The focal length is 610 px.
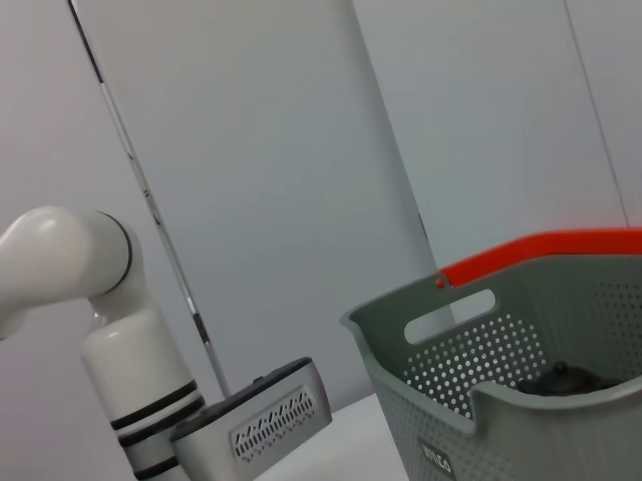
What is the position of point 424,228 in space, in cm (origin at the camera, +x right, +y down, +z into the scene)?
(14.8, -2.1, 92.0)

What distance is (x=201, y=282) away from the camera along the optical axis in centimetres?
83.0

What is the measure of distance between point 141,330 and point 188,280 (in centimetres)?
35.2

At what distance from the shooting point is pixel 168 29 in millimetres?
798

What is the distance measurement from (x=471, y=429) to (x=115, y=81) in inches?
24.84

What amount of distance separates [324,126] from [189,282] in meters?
0.290

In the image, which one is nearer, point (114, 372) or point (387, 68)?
point (114, 372)

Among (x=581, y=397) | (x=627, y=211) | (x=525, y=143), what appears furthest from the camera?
(x=525, y=143)

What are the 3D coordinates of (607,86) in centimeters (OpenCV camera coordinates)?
(24.5, -13.7, 53.6)

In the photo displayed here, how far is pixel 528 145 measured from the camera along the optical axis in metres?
0.659

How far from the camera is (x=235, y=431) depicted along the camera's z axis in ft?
1.532

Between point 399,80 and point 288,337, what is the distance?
15.44 inches

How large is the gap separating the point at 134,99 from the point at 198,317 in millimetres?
299

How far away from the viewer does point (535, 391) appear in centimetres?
64.0

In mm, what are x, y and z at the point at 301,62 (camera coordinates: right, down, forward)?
(-36, -254, 856)

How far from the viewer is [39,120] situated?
2.491ft

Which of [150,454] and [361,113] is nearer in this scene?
[150,454]

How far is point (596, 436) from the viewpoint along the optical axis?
302 millimetres

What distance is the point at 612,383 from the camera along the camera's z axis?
62.0cm

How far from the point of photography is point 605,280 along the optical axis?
59.6cm

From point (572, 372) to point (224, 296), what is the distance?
1.474 feet

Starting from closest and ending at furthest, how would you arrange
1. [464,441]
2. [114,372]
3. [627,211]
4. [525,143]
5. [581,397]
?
[581,397] → [464,441] → [114,372] → [627,211] → [525,143]

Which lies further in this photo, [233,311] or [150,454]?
[233,311]
